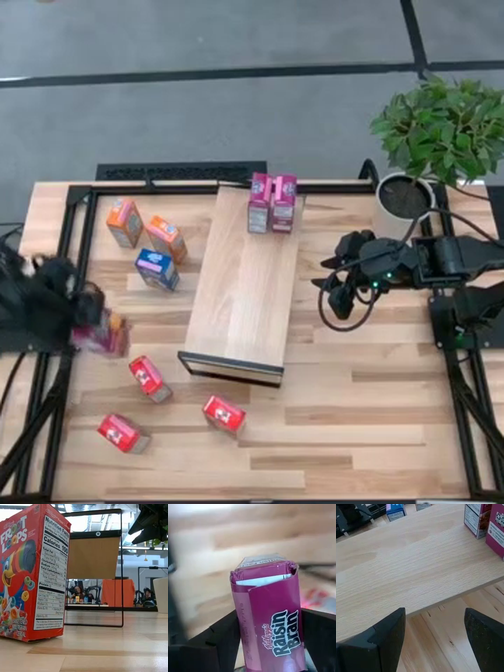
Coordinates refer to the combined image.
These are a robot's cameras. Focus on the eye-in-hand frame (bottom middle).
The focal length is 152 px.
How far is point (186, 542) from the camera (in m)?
0.26
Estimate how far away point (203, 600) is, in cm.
31.1
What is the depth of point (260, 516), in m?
0.31
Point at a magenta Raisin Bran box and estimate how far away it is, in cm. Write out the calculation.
Location: (269, 620)
Opposite edges: (238, 617), (300, 611)
Span in the image = √((300 - 238)² + (617 - 611)²) = 62 px
Real span ≈ 3.5 cm
Depth = focal length · real span / span in the image = 152 · 3.5 / 62 = 8.6 cm
